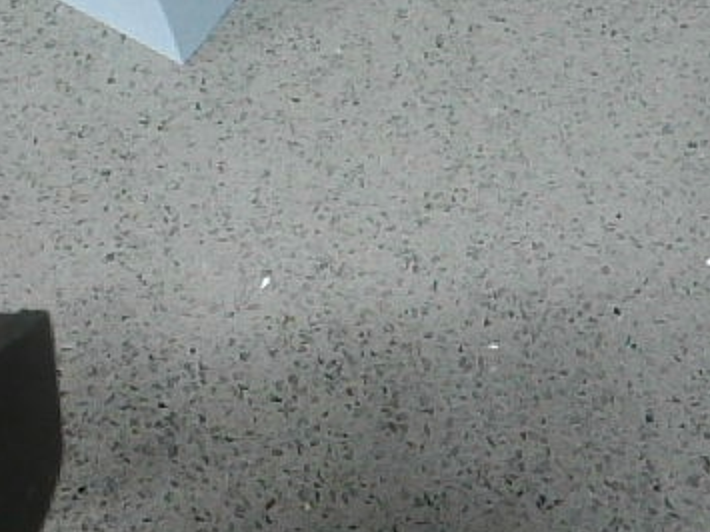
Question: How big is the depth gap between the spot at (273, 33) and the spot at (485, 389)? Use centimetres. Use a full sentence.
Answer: Measured from the camera, the spot at (273, 33) sits behind the spot at (485, 389) by 4.6 cm.

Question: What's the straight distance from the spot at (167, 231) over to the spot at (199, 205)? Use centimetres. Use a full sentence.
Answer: distance from the spot at (167, 231) to the spot at (199, 205) is roughly 1.3 cm

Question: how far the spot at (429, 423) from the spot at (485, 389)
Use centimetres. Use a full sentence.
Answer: A string stretched from the spot at (429, 423) to the spot at (485, 389) would measure 2.0 cm.

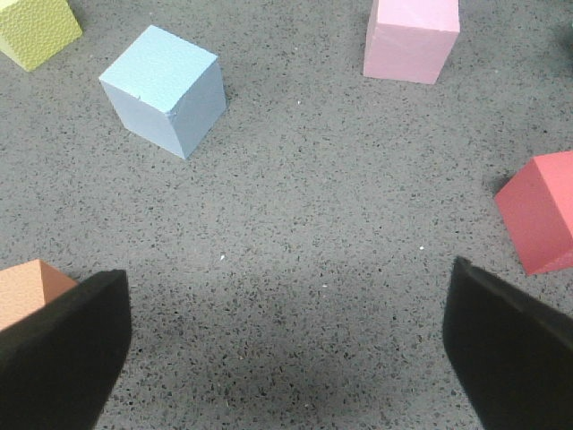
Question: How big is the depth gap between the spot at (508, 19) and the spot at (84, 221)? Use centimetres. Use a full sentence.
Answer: Measured from the camera, the spot at (508, 19) sits behind the spot at (84, 221) by 9.7 cm.

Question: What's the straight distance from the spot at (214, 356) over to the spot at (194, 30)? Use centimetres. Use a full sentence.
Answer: distance from the spot at (214, 356) to the spot at (194, 30) is roughly 28.8 cm

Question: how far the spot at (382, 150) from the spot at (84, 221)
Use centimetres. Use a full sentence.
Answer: A string stretched from the spot at (382, 150) to the spot at (84, 221) would measure 23.3 cm.

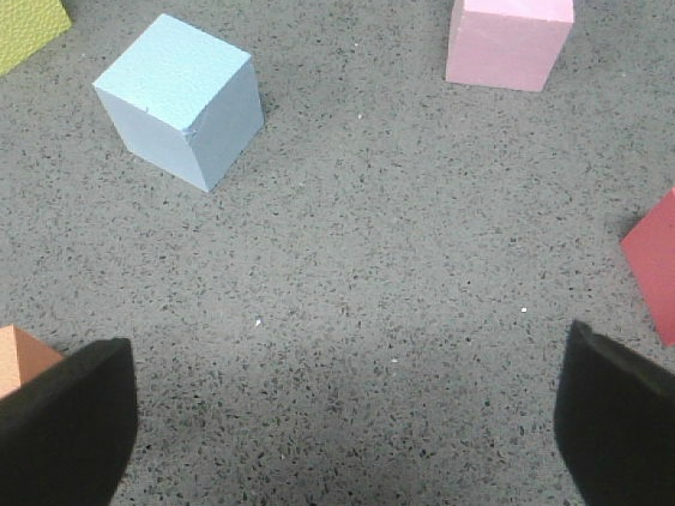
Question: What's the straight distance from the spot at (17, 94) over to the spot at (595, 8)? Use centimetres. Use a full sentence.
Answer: distance from the spot at (17, 94) to the spot at (595, 8) is roughly 39.4 cm

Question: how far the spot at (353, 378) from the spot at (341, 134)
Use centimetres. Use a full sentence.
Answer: A string stretched from the spot at (353, 378) to the spot at (341, 134) would measure 15.2 cm.

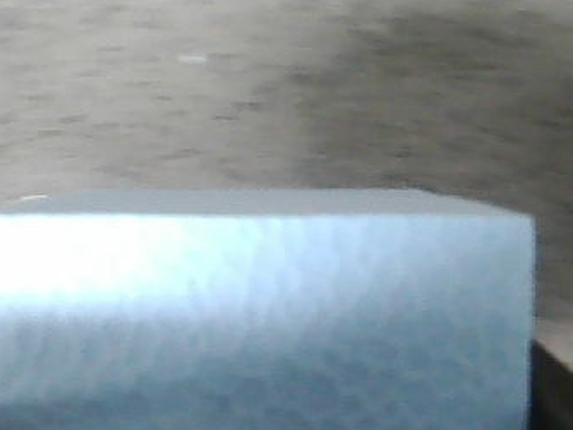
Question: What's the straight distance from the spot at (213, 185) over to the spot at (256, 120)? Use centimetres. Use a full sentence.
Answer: distance from the spot at (213, 185) to the spot at (256, 120) is roughly 2.0 cm

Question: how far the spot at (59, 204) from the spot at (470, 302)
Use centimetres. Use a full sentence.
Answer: A string stretched from the spot at (59, 204) to the spot at (470, 302) would measure 5.0 cm.

